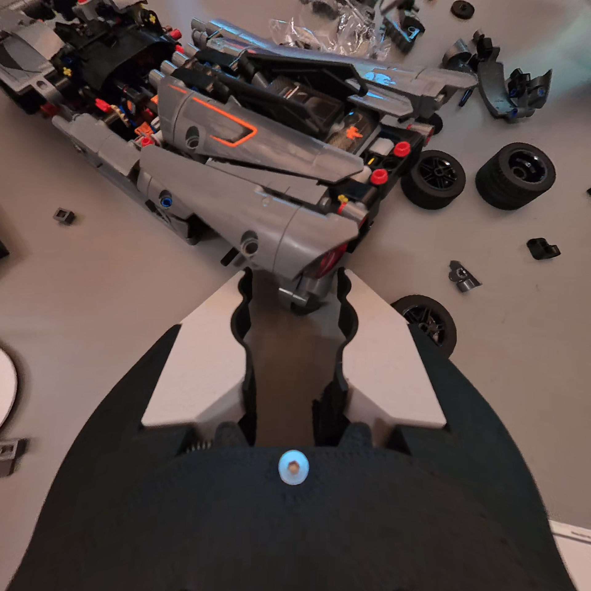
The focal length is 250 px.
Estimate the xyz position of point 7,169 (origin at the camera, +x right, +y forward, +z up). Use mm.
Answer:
(-194, 168, 85)

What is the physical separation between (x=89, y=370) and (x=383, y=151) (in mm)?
181

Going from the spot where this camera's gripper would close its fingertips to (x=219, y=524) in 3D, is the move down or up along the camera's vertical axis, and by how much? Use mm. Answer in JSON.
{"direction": "down", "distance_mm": 54}

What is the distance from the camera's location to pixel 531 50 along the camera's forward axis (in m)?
0.248

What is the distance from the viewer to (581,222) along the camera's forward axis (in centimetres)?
19.4

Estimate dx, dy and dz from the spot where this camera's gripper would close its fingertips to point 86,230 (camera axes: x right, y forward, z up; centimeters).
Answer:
(-13.5, 0.9, 2.7)

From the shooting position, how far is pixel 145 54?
0.149 meters

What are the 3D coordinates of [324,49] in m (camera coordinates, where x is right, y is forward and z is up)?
(0.026, 0.219, 0.217)

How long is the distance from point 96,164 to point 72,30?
0.245ft

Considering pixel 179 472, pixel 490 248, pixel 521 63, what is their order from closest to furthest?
pixel 179 472, pixel 490 248, pixel 521 63

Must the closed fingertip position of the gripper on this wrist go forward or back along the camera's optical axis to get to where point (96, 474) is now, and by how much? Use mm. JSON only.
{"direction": "back", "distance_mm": 100}

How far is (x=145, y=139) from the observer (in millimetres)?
123

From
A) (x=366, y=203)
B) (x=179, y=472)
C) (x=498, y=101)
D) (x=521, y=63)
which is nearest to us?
(x=179, y=472)

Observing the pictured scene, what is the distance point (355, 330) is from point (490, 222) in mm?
173

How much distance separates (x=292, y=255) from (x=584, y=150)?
1.011 ft

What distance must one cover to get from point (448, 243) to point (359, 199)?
13.2 cm

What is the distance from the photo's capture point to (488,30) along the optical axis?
252 mm

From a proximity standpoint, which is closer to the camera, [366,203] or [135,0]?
[366,203]

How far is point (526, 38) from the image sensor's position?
25.3cm

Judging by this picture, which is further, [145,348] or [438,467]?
[145,348]

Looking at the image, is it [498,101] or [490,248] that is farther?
[498,101]

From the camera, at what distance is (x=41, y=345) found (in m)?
0.140

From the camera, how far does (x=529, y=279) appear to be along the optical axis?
177 mm

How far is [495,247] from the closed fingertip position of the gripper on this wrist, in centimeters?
15.1

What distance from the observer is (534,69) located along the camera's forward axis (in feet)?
0.789

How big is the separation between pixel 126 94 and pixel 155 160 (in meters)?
0.082

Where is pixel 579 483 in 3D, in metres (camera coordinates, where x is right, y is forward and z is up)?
(0.163, 0.143, -0.108)
